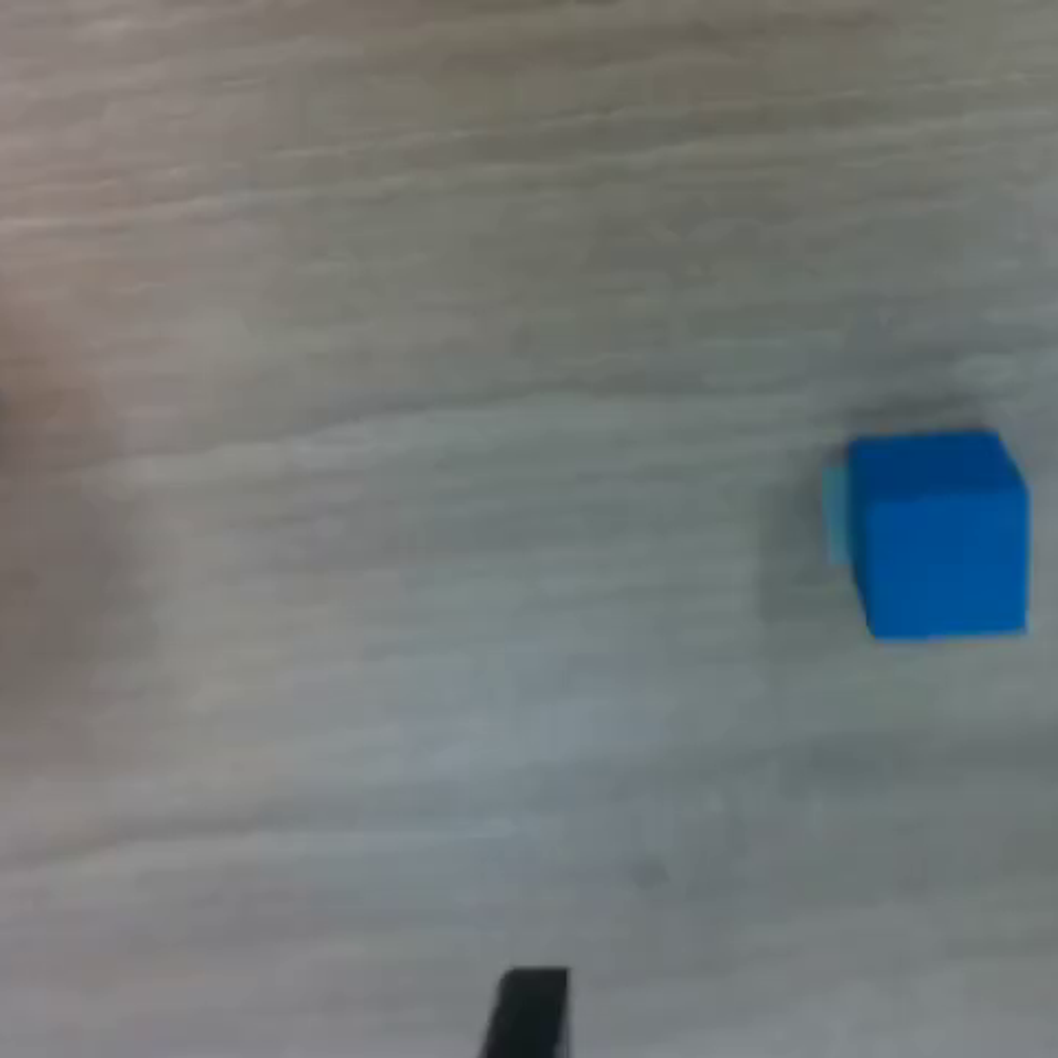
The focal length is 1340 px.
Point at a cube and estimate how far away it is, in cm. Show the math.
Position in the image: (937, 501)
Edges: (933, 435), (946, 635)
Size in the image = sqrt((946 - 933)^2 + (635 - 435)^2) = 200 px
Real size ≈ 3.4 cm
Depth = focal length * real size / size in the image = 1340 * 3.4 / 200 = 22.8 cm
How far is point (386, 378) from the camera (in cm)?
22.6
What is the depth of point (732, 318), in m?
0.22
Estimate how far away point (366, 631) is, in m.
0.25
